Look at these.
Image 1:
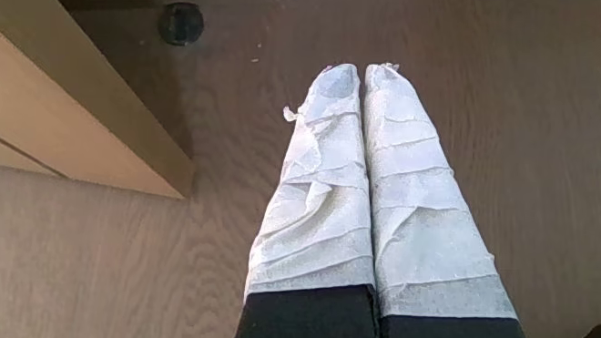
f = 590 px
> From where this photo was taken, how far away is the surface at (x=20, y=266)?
Its depth is about 73.2 centimetres.
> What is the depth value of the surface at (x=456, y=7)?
The surface at (x=456, y=7) sits about 80.6 centimetres away.
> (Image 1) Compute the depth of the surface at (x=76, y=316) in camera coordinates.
The depth is 71.7 centimetres.
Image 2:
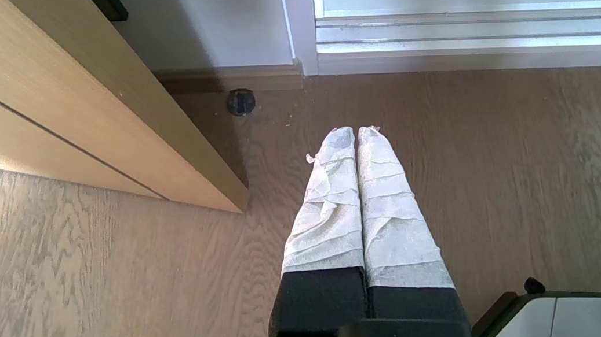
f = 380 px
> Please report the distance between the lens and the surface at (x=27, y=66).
27.8 centimetres from the camera.
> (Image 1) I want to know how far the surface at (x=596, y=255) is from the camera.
It's about 71.9 centimetres away.
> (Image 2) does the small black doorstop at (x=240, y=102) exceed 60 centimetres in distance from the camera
Yes.
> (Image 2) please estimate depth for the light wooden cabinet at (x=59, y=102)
Depth: 33.5 centimetres.
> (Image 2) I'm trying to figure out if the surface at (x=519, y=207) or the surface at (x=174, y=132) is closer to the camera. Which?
The closer one is the surface at (x=174, y=132).
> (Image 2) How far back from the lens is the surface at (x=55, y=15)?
Maybe 23.6 centimetres.
